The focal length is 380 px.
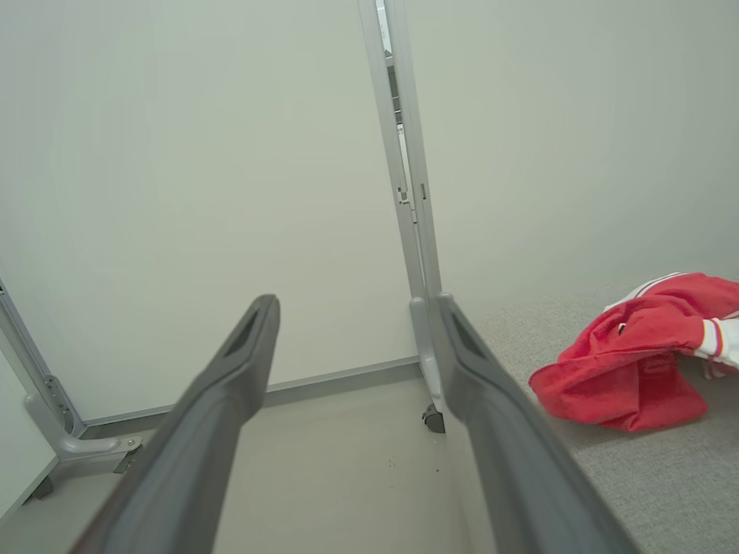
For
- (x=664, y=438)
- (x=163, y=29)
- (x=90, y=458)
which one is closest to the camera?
(x=664, y=438)

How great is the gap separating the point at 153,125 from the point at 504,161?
737 mm

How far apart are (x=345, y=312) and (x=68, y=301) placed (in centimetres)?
66.6

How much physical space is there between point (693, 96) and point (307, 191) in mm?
823

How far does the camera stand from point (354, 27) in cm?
71.7

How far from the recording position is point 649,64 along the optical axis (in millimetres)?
770

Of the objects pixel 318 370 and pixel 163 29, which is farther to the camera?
pixel 318 370

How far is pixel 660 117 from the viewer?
0.805m

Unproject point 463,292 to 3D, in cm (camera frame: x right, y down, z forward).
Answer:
(22.1, 3.8, 90.5)

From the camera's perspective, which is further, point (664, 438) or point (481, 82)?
point (481, 82)

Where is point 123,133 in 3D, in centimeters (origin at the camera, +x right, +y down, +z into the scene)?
(-51.0, -29.9, 73.4)

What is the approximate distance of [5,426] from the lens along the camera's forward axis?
0.711 metres

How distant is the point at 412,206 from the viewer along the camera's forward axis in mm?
837

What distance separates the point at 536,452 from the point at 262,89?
32.29 inches

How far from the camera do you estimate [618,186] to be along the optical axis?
0.846m

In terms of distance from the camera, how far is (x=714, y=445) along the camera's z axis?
0.272 metres

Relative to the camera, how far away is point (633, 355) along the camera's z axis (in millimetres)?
283

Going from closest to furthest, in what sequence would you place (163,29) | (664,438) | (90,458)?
(664,438)
(163,29)
(90,458)

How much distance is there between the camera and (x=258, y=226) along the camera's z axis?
2.702 feet

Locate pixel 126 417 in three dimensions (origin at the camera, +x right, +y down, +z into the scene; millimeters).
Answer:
(-652, 379, 954)

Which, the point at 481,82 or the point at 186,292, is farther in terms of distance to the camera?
the point at 186,292

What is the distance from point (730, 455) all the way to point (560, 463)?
304 mm

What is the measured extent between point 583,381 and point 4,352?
1.064 m
